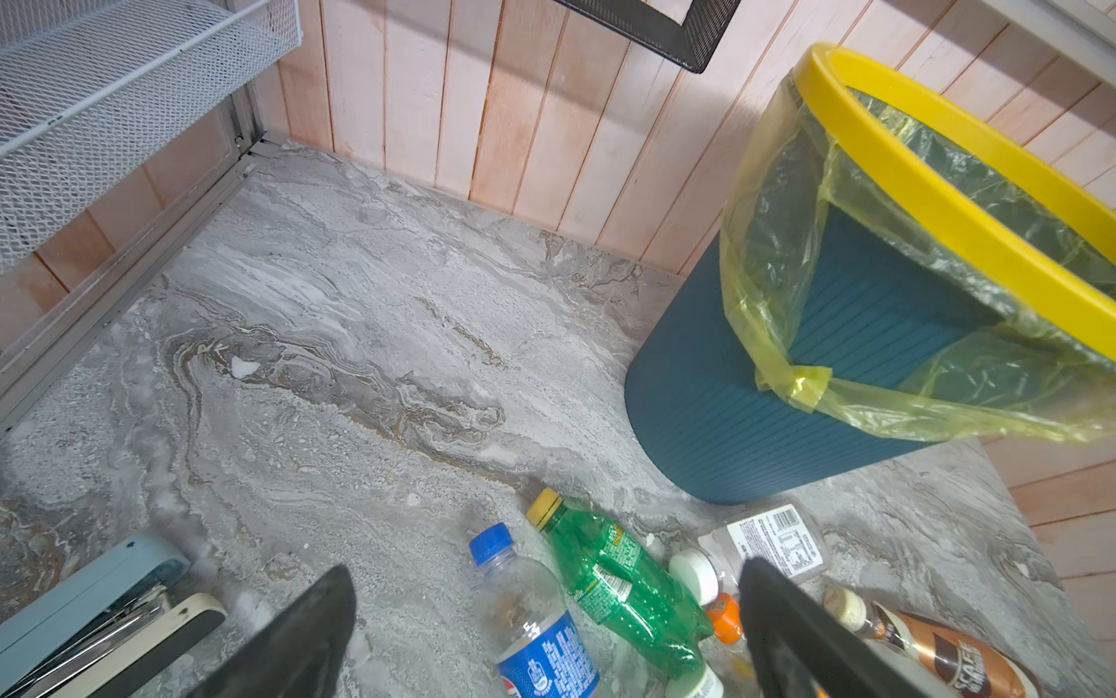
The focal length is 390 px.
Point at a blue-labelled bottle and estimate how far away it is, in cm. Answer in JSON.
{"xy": [529, 633], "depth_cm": 25.2}
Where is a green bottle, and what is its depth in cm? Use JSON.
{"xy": [633, 599], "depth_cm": 28.8}
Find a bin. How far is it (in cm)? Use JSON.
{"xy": [908, 255], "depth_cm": 16.7}
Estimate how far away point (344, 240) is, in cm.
43.6
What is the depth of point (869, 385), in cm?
21.7
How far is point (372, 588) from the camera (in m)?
0.281
